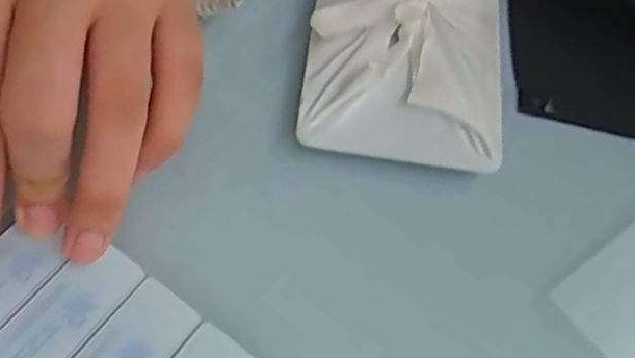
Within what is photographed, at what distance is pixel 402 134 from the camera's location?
0.733 feet

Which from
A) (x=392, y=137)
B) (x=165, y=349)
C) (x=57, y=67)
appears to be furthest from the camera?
(x=392, y=137)

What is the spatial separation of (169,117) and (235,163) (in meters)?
0.043

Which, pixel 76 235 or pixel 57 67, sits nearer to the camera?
pixel 57 67

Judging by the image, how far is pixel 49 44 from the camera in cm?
16.1

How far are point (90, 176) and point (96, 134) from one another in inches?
0.48

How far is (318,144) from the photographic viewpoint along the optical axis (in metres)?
0.221

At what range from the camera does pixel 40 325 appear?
0.601ft

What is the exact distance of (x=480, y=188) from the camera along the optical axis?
221 millimetres

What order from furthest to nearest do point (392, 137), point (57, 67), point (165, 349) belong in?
point (392, 137)
point (165, 349)
point (57, 67)

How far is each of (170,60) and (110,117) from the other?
0.091ft

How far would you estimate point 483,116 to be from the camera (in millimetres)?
227

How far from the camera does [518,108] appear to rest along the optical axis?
0.792ft

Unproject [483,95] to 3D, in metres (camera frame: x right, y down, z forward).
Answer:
(0.058, -0.029, 0.231)

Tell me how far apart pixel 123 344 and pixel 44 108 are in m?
0.070

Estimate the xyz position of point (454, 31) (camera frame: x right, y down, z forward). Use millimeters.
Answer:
(50, -54, 243)

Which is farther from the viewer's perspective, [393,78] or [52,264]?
[393,78]

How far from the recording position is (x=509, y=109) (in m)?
0.242

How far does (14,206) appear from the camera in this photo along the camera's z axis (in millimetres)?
186

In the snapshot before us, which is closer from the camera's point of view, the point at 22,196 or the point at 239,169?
the point at 22,196

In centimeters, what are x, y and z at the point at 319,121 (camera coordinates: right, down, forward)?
(0.1, -2.0, 22.1)

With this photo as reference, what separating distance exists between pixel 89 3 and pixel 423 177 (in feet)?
0.390

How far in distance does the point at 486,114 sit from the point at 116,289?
13.5 centimetres
